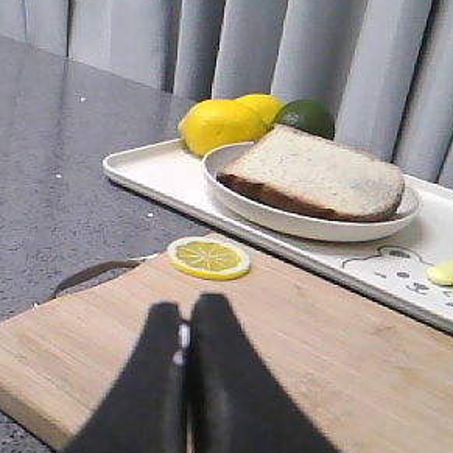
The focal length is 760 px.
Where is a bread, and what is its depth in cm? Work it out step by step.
Location: (296, 172)
Opposite edges: (243, 154), (397, 204)
Apparent span = √((397 - 243)² + (204 - 154)²) = 162 px
Actual span ≈ 13.5 cm
Distance from the camera = focal length × actual span / apparent span = 760 × 13.5 / 162 = 63.3 cm
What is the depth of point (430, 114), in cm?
82.5
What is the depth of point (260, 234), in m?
0.597
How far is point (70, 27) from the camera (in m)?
1.188
